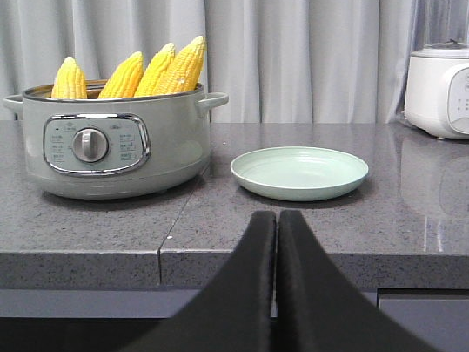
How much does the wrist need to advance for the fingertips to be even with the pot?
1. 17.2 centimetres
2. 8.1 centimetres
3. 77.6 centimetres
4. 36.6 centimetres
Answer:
4
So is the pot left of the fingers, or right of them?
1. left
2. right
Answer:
1
